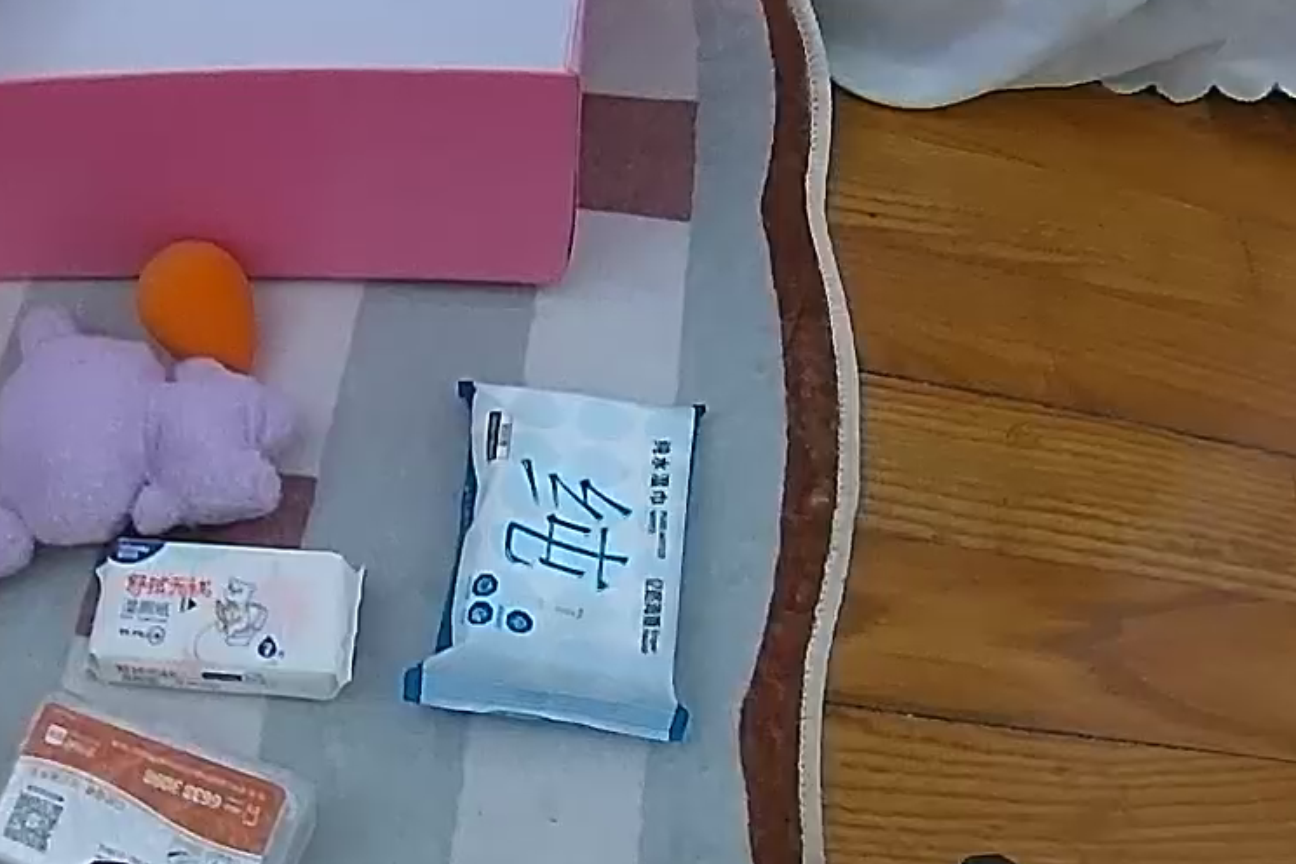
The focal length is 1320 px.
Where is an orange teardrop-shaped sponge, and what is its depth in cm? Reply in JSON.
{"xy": [189, 290], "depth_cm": 40.0}
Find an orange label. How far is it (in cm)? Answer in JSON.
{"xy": [197, 793], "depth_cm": 34.7}
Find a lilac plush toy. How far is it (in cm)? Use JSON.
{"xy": [91, 448], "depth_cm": 37.8}
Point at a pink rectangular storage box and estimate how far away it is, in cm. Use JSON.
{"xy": [265, 7], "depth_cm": 48.8}
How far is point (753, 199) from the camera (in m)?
0.463
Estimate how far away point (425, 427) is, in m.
0.423
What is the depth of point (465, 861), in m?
0.364
